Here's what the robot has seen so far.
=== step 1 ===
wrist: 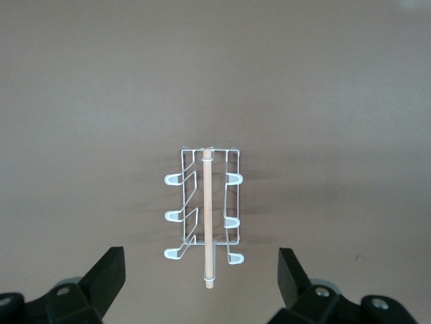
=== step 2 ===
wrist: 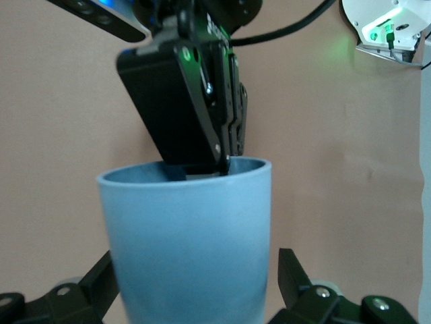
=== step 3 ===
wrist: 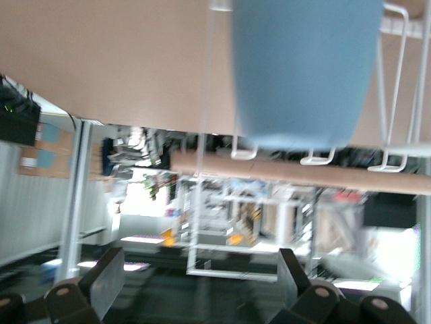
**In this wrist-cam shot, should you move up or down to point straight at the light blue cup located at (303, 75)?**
up

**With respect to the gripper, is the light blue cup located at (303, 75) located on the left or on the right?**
right

